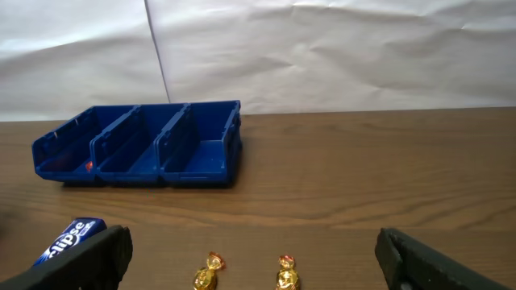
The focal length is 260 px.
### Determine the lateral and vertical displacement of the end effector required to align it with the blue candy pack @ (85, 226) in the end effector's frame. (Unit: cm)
left: 20.6 centimetres, down: 15.6 centimetres

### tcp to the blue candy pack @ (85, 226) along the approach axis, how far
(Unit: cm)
roughly 15.2 centimetres

